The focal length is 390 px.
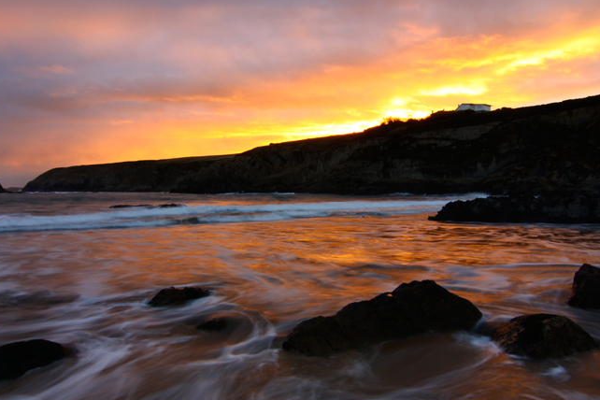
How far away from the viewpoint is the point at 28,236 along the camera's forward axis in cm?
887

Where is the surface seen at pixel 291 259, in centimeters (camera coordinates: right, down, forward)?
(-14, 92, 591)

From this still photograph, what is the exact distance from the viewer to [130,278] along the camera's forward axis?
486cm

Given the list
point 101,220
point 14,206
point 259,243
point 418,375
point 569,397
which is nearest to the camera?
point 569,397

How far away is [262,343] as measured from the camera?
9.18 ft

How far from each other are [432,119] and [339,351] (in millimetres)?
46818

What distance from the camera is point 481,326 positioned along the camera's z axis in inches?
111

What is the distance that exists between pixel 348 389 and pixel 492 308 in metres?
1.82

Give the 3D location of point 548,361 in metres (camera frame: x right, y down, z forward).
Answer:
(1.46, 0.95, 2.24)

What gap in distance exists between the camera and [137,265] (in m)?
5.66

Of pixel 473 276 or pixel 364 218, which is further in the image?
pixel 364 218

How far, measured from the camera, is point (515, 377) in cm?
210

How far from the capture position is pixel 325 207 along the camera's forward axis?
18595 millimetres

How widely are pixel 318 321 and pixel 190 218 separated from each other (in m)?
11.4

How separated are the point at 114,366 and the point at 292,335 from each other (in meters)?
1.20

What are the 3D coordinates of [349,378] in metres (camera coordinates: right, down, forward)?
(0.28, 1.02, 2.19)

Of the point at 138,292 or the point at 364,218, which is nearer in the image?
the point at 138,292

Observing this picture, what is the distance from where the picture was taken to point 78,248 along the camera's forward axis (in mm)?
7356

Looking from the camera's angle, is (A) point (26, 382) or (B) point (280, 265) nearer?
(A) point (26, 382)

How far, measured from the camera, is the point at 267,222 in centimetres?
1281

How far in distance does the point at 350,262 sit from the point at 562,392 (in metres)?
3.61

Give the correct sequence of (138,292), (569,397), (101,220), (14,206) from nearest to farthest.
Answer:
(569,397) → (138,292) → (101,220) → (14,206)

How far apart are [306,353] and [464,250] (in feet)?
15.1
